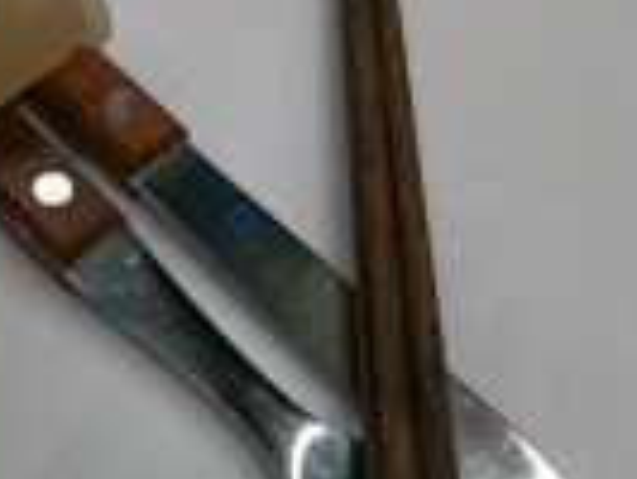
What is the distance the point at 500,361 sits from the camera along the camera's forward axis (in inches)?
6.49

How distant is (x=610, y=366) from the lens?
6.68 inches

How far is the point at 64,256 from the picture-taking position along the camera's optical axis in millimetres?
148

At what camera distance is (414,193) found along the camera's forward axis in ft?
0.563

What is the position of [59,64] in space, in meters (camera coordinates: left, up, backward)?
(0.042, 0.028, -0.161)

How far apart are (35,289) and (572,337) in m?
0.083

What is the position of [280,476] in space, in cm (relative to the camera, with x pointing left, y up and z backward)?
(0.6, -3.2, -14.3)

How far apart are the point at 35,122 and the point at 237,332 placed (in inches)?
1.90

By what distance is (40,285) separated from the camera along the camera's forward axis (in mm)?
152

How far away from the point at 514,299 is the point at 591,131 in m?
0.043

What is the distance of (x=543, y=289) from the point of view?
17.5 cm

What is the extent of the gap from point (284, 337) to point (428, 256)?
0.026 metres

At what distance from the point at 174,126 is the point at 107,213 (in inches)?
0.79

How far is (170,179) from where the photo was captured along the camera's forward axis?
16.2 cm

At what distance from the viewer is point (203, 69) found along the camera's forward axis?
0.602ft

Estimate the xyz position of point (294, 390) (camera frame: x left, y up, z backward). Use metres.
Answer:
(0.004, -0.021, -0.152)

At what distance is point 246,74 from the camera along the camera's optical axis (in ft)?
0.609
